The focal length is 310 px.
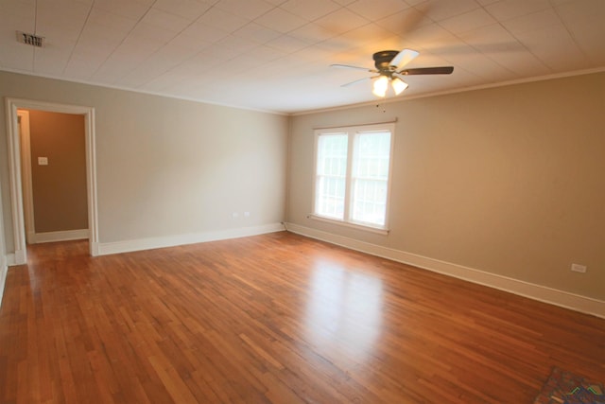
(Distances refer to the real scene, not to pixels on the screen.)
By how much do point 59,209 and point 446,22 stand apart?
266 inches

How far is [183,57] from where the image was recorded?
3.35 metres

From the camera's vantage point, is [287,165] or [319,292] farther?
[287,165]

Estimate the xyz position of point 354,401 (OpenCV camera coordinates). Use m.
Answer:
(0.35, 1.32, 2.05)

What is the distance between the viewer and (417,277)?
443 centimetres

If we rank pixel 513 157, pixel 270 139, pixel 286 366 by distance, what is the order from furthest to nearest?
pixel 270 139 > pixel 513 157 > pixel 286 366

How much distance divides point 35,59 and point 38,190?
2.97 m

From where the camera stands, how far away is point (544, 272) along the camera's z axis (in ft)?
12.4

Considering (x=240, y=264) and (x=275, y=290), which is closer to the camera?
(x=275, y=290)

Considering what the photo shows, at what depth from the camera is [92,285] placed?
378 cm

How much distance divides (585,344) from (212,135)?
19.5 ft

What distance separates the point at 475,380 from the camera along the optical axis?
2.30 m

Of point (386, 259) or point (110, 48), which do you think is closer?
point (110, 48)

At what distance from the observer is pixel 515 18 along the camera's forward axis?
224 cm

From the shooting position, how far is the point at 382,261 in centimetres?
513

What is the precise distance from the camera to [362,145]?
5.65m

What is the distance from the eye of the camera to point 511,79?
3.83 m

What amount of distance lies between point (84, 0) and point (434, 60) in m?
3.06

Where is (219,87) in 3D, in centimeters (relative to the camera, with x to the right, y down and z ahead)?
(-126, -174, 469)

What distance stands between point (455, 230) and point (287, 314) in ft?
9.19

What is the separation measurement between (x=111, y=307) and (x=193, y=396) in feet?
5.81

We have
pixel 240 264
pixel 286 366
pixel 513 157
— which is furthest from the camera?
pixel 240 264

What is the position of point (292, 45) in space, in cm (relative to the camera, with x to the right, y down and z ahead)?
(-9, -146, 289)
